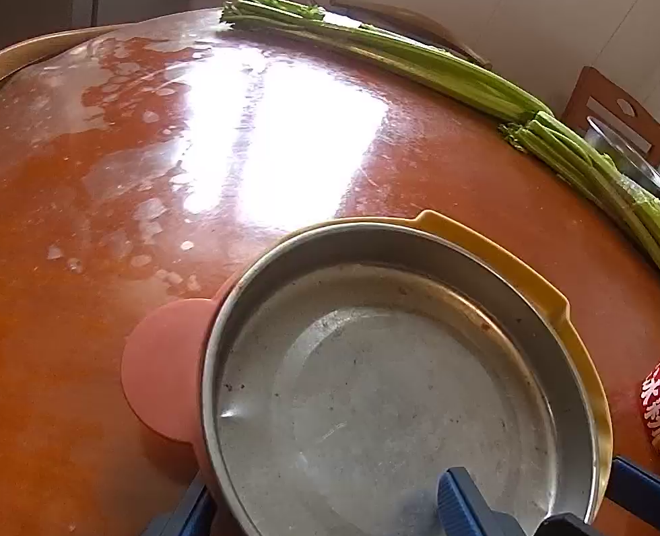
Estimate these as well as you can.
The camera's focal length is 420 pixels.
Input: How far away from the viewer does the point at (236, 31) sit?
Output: It's 42 centimetres away.
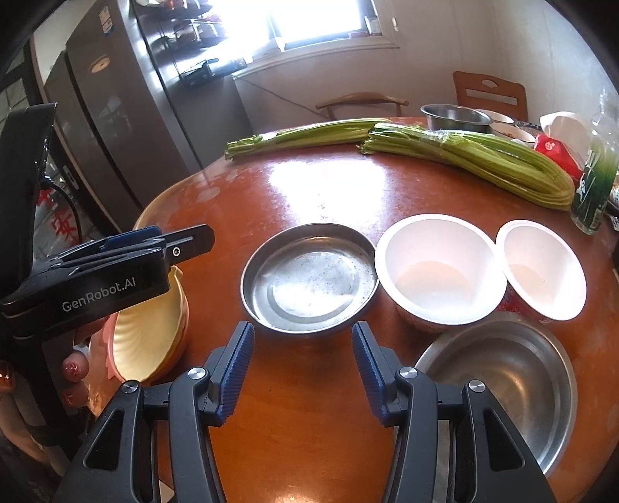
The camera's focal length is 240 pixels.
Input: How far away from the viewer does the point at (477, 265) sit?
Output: It's 17 centimetres away.
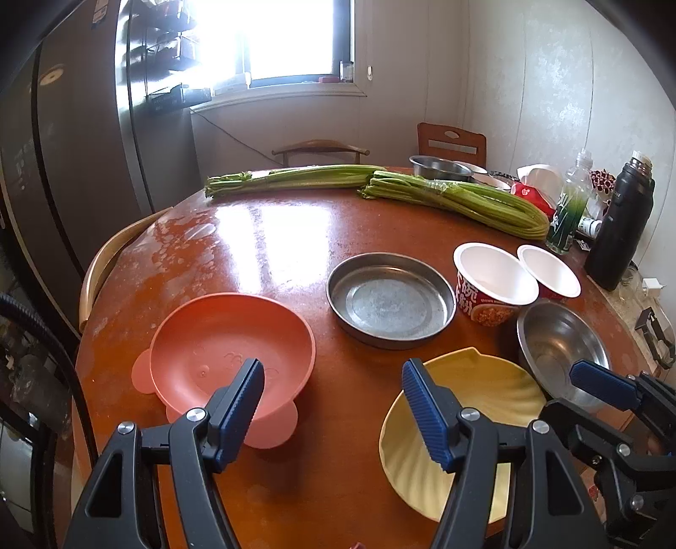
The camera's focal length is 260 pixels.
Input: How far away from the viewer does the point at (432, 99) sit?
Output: It's 109 centimetres away.
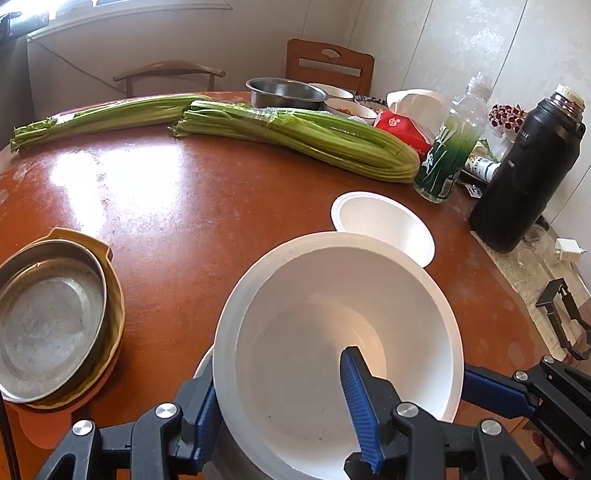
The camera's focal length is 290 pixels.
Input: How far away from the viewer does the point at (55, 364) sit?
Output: It's 14 centimetres away.
